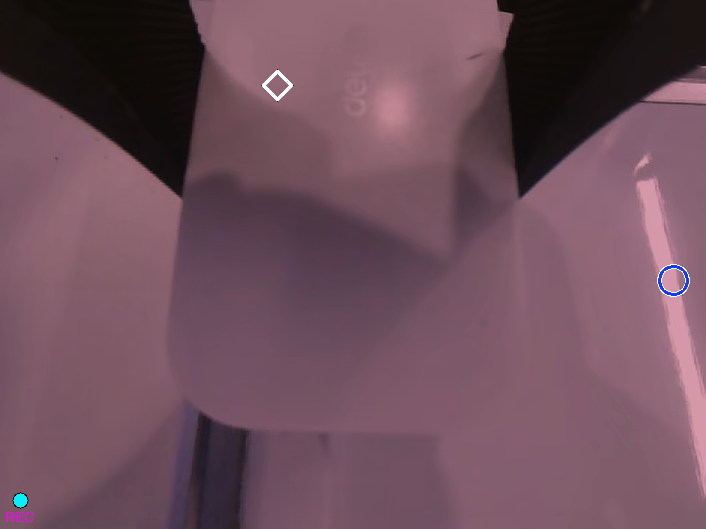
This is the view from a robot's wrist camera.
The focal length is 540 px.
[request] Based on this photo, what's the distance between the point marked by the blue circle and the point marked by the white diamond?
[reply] 14.6 centimeters
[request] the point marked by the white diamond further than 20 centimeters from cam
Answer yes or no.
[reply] no
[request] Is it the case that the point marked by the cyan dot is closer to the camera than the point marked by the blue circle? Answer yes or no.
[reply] yes
